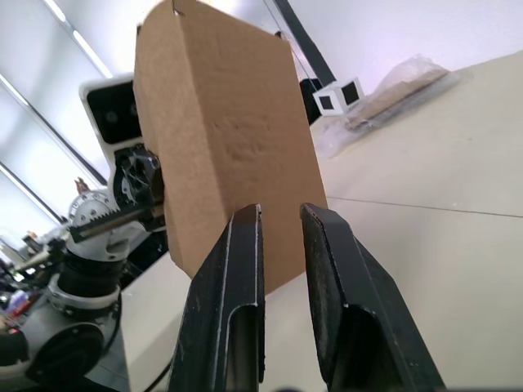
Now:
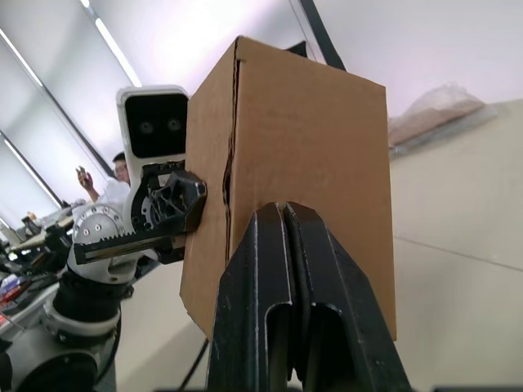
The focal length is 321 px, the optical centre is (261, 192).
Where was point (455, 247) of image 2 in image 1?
[420, 201]
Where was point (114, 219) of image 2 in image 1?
[105, 202]
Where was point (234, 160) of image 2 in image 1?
moved
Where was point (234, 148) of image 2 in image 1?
moved
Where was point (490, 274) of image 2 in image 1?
[447, 219]
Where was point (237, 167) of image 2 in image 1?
moved
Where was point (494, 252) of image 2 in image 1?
[452, 200]
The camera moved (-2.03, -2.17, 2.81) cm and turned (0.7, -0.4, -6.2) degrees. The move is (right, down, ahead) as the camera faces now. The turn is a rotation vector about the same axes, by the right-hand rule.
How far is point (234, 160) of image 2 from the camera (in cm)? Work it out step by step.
Match in image 1: it moved, so can't triangulate
Depth by eye ≈ 10.0 cm
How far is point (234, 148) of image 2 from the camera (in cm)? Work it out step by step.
Match in image 1: it moved, so can't triangulate
Depth by eye ≈ 10.0 cm
